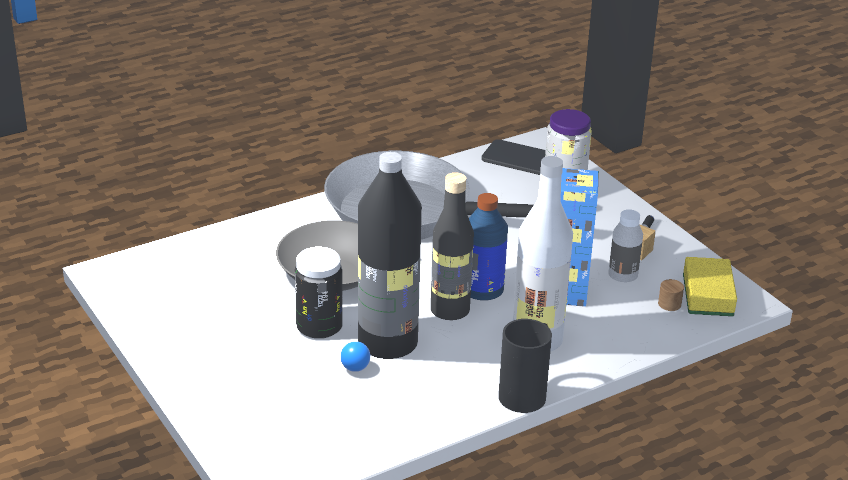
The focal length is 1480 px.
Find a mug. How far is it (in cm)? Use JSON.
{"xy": [524, 365], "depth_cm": 199.0}
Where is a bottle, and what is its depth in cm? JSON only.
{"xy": [452, 254], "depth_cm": 214.2}
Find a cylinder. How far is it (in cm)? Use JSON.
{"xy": [671, 295], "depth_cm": 222.5}
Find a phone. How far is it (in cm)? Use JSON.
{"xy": [514, 156], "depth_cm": 259.9}
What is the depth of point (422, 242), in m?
2.381
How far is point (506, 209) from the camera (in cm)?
236.9
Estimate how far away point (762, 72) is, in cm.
427.8
